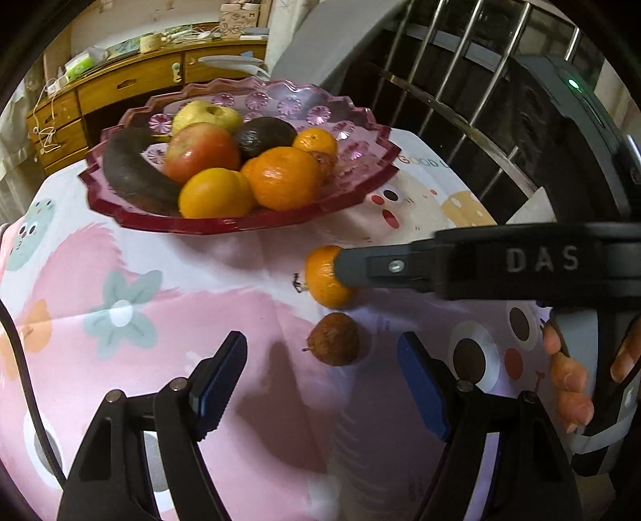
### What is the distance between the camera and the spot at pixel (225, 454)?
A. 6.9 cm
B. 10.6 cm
B

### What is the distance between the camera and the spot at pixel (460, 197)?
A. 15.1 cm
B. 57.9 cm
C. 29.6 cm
C

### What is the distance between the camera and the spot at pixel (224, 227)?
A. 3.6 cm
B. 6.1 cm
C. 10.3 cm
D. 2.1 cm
C

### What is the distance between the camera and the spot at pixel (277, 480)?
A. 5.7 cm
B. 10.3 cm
B

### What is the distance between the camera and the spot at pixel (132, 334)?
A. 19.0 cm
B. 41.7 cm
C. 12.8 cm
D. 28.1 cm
C

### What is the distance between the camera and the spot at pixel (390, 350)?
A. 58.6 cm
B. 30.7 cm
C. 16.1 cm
C

